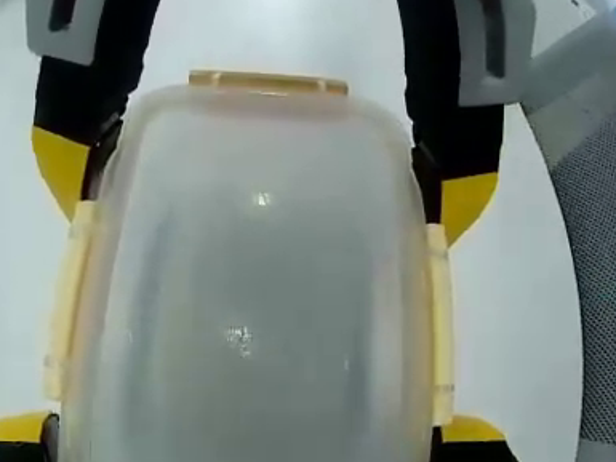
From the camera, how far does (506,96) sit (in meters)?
0.074

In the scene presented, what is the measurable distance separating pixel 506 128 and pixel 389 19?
154 mm

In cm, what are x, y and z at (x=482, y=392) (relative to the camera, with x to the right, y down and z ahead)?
(10.1, 8.6, 15.6)

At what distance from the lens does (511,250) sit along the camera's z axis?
19.6cm

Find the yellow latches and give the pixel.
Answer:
(69, 304)

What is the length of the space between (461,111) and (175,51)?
228 mm

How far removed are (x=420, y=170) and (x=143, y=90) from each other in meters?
0.197

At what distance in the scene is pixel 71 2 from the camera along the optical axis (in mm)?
53

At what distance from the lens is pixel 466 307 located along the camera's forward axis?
174mm

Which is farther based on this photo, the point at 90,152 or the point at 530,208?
the point at 530,208

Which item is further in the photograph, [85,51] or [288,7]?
[288,7]

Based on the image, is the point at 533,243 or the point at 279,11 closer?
the point at 533,243

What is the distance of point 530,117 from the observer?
0.949 ft

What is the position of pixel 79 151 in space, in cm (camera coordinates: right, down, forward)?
(-6.5, -2.5, 8.0)

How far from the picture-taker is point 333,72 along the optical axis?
234 mm

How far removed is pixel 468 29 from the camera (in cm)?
6.2

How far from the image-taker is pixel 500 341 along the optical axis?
170 millimetres

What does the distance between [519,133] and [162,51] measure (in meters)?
0.305

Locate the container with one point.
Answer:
(242, 352)
